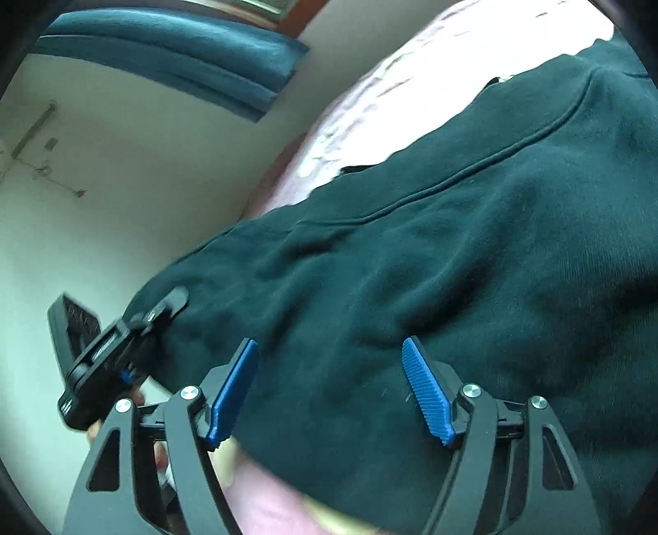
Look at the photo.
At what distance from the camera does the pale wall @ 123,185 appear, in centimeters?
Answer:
The depth is 85.6 centimeters.
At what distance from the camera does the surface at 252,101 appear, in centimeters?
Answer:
It's about 50.8 centimeters away.
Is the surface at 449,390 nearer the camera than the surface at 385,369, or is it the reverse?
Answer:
The surface at 449,390.
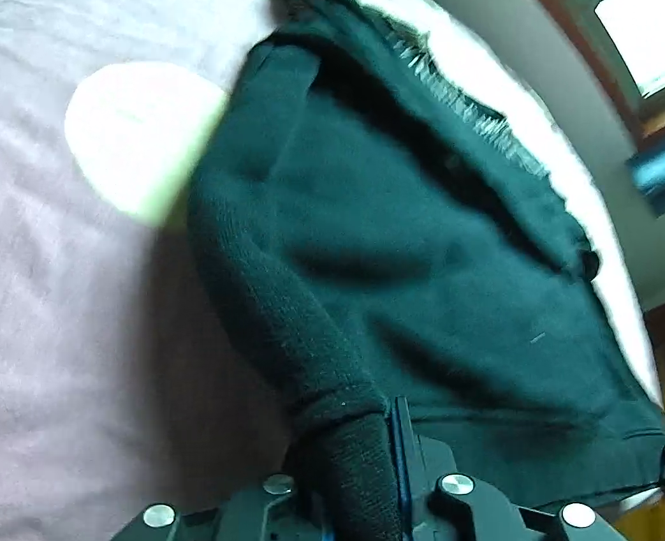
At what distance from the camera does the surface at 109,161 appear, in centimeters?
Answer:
The depth is 12.1 centimeters.
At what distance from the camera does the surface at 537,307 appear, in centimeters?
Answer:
It's about 27.8 centimeters away.
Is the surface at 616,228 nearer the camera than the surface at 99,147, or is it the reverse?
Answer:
The surface at 99,147.
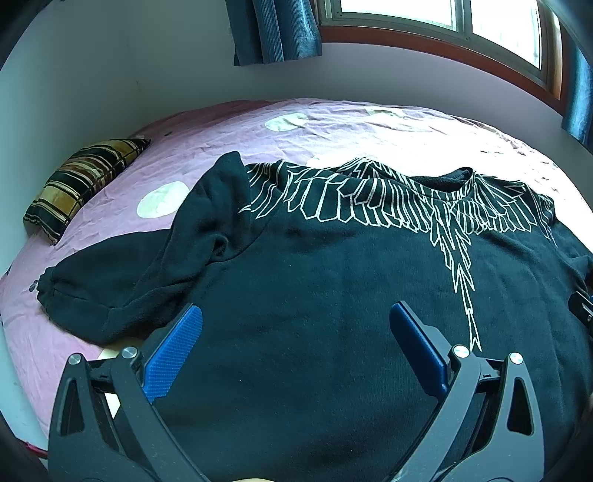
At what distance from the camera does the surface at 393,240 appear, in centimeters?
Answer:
The depth is 22.6 centimeters.
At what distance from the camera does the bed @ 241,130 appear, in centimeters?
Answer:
It's about 49.0 centimeters away.
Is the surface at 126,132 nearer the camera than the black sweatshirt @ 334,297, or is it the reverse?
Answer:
The black sweatshirt @ 334,297.
